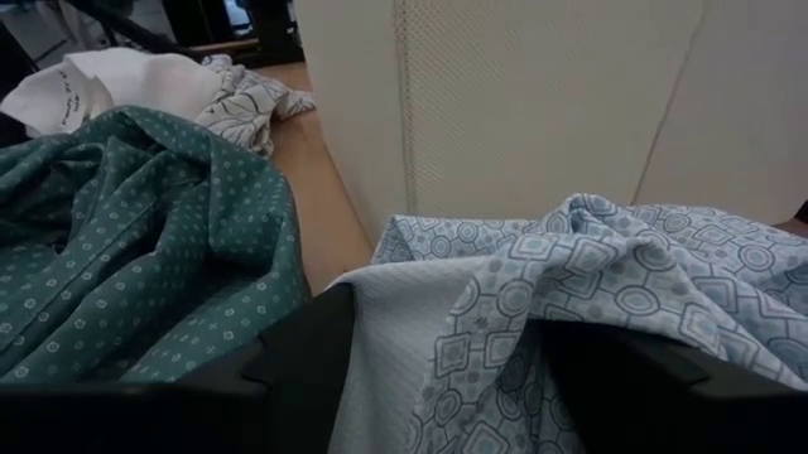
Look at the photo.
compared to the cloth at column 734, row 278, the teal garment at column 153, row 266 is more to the left in this shot.
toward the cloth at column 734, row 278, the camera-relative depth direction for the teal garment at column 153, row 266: closer
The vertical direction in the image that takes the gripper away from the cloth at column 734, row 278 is down.
